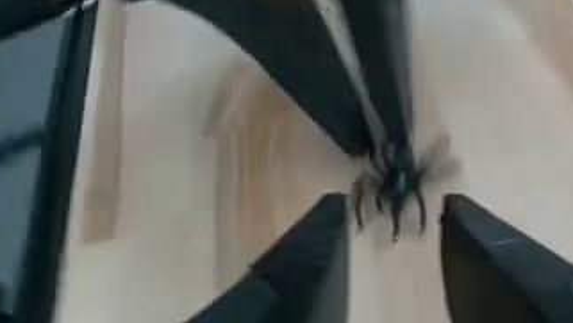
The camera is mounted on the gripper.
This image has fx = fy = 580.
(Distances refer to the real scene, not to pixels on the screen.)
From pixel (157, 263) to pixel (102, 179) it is 48 millimetres.
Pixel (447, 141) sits 159 millimetres from the camera.
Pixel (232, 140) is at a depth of 199 millimetres.
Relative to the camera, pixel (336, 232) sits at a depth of 88 millimetres.
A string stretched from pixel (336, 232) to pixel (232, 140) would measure 115 millimetres.
